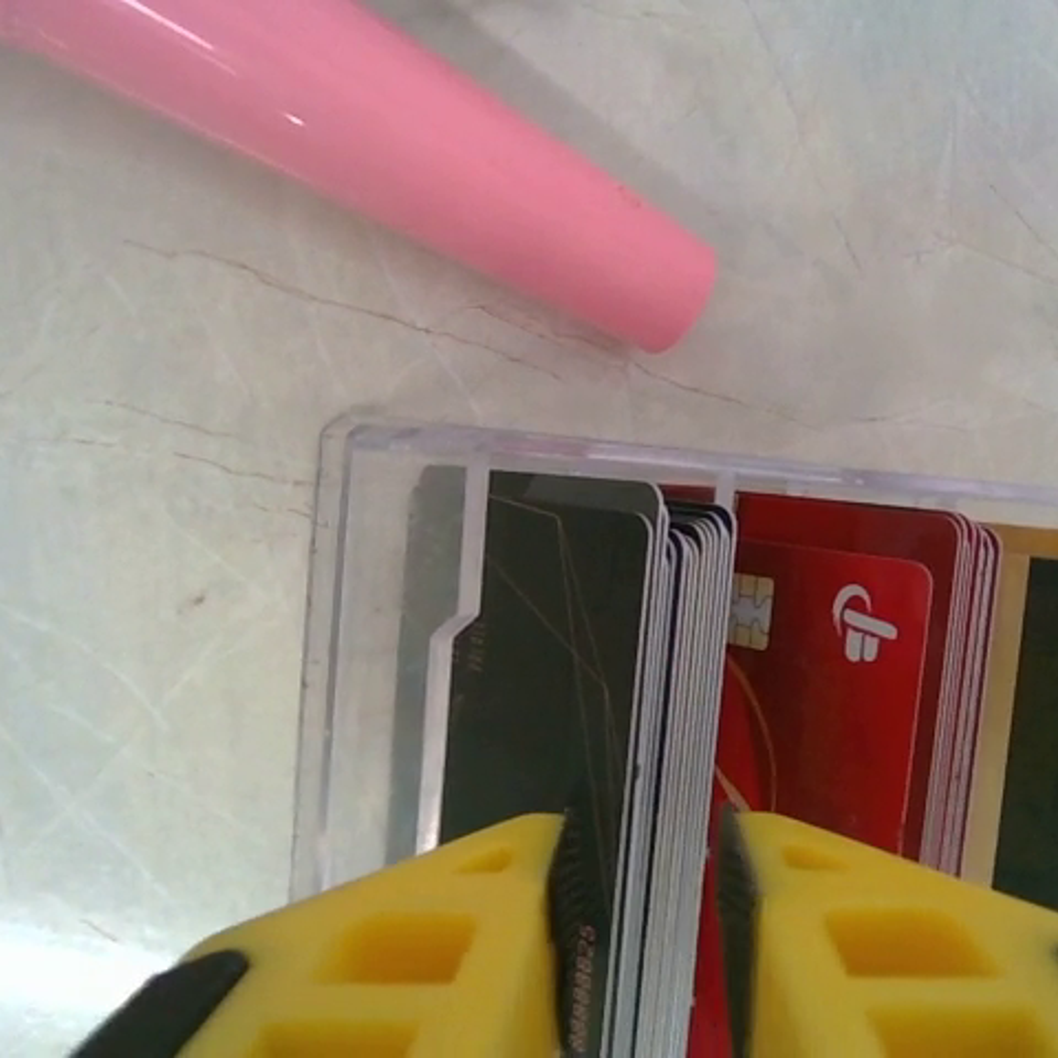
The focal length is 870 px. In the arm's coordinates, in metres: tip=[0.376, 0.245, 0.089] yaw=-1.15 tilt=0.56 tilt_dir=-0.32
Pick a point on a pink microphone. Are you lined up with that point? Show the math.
Pink microphone: at (307, 87)
Going straight down, the gripper lands at: (646, 858)
Gap right in the image ≈ -0.030 m
Gap up in the image ≈ 0.095 m
Image right, in the arm's axes = (cos(yaw), sin(yaw)) = (cos(-1.15), sin(-1.15)) = (0.408, -0.913)
Image up, in the arm's axes = (-sin(yaw), cos(yaw)) = (0.913, 0.408)
Move = gap right × image right + gap up × image up = -0.030 × (0.408, -0.913) + 0.095 × (0.913, 0.408) = (0.074, 0.066) m
New position = tip + move = (0.376, 0.245) + (0.074, 0.066) = (0.450, 0.311) m
Distance to move = √(0.074² + 0.066²) = 0.099 m
Lined up (within 0.02 m)? 0.099 ≥ 0.02, so no
